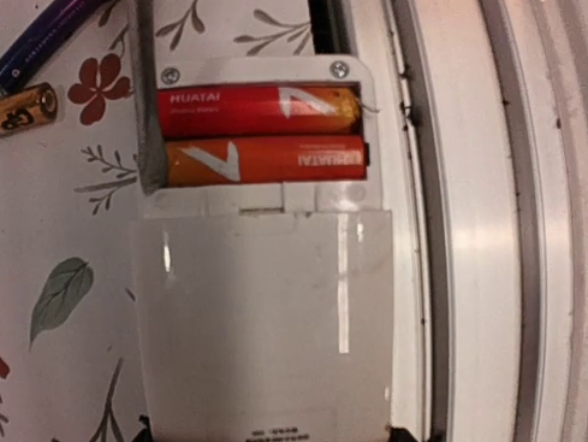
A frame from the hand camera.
Q1. From where this photo was taken, how far away is point (207, 417)? Answer in centimeters. Reply in plain English.
A1. Looks like 7.8 centimetres.

Q2. Depth difference? point (483, 113) vs. point (158, 243). Answer in centimeters. Reply in plain English.
A2. Just about 2.1 centimetres.

Q3. 10 centimetres: is point (281, 123) farther than that from the camera? Yes or no?
A3. no

